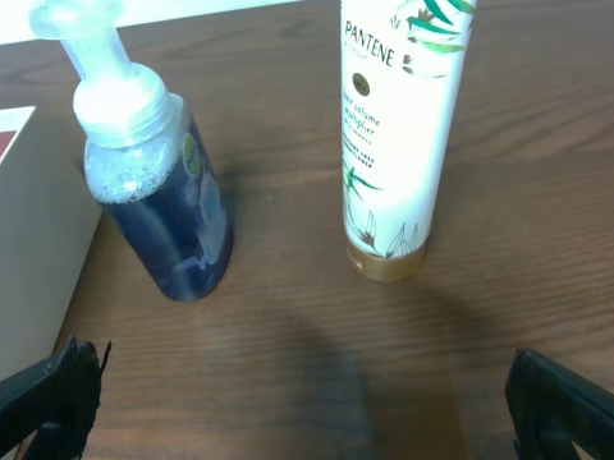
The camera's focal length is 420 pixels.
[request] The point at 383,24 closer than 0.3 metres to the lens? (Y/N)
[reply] Y.
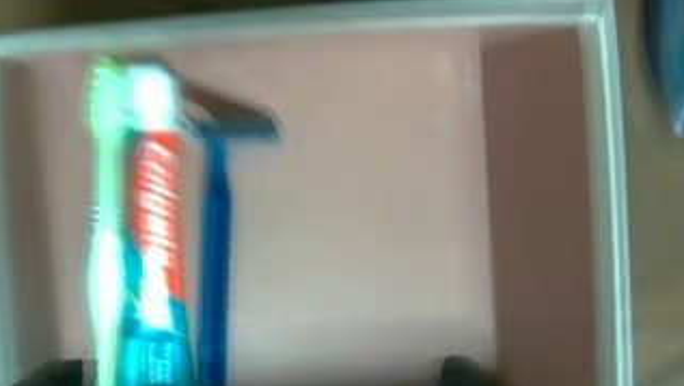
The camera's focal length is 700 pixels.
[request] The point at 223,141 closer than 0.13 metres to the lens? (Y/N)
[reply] N.
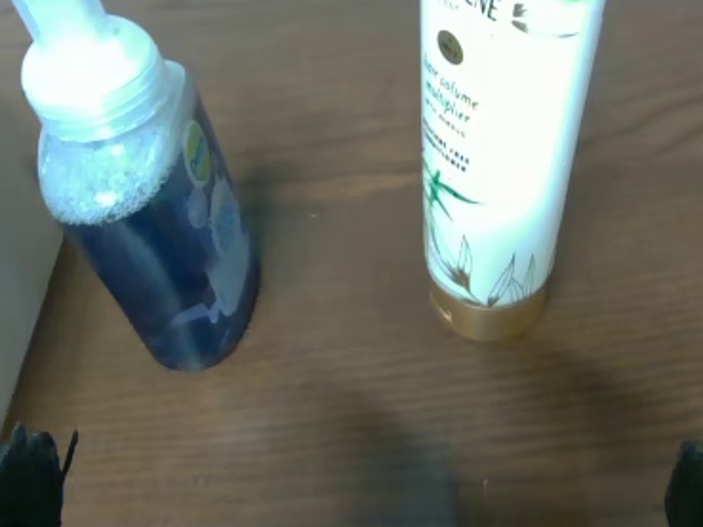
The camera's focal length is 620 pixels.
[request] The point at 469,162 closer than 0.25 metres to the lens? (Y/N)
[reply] Y.
